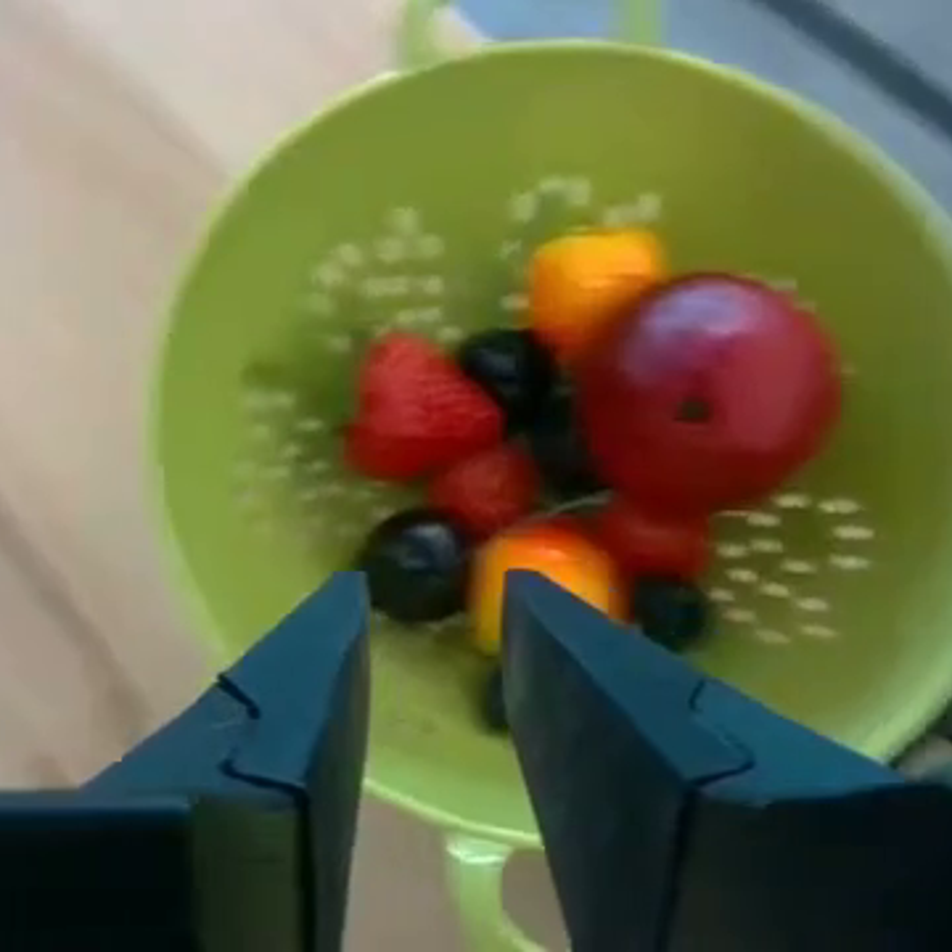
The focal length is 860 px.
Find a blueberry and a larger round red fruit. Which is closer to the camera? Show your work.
Blueberry: at (413, 559), depth: about 18.2 cm
Larger round red fruit: at (707, 382), depth: about 15.2 cm
Depths: 15.2 < 18.2
Closer to the camera: larger round red fruit
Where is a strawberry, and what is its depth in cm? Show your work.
Position in the image: (424, 421)
Edge pixels: (357, 399), (502, 428)
Size in pixels = sqrt((502 - 357)^2 + (428 - 399)^2) = 148 px
Actual size: about 3.4 cm
Depth = focal length * actual size / size in pixels = 860 * 3.4 / 148 = 19.8 cm
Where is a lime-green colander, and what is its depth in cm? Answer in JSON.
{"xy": [524, 141], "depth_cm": 18.9}
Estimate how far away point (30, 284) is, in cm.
24.8
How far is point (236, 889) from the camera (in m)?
0.040
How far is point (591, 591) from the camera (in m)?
0.172
